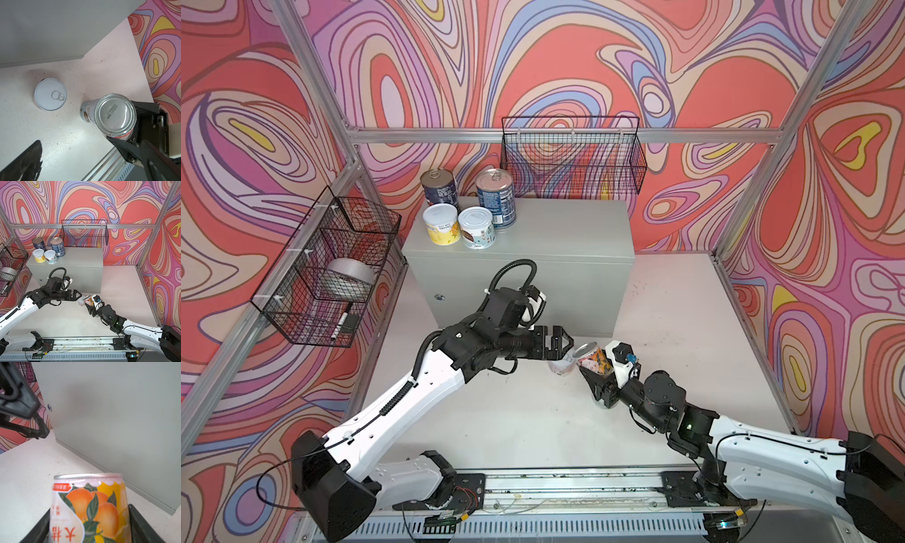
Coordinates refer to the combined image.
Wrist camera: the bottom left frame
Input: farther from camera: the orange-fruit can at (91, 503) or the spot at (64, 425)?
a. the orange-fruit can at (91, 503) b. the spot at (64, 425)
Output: b.
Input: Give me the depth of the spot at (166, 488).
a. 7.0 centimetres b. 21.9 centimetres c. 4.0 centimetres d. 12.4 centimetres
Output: b.
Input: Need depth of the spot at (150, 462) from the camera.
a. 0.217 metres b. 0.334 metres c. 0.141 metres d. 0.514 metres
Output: a.
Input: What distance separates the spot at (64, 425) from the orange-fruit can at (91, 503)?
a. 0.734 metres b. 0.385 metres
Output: b.
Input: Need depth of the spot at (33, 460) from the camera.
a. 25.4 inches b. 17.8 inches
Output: b.
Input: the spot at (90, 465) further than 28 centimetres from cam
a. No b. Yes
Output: b.
